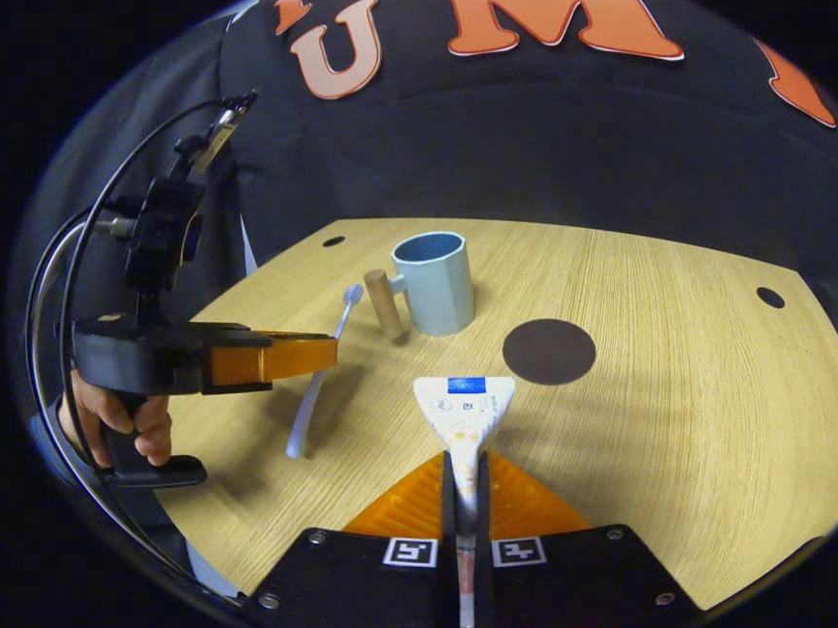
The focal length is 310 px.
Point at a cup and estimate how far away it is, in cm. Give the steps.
Location: (443, 270)
Opposite edges: (368, 293), (471, 279)
Size in the image = √((471 − 368)² + (293 − 279)²) = 104 px
Real size ≈ 10.3 cm
Depth = focal length × real size / size in the image = 310 × 10.3 / 104 = 30.7 cm
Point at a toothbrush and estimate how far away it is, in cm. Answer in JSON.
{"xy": [301, 434], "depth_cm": 21.2}
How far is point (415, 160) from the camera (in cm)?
54.2
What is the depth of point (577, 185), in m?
0.453
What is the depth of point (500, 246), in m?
0.498
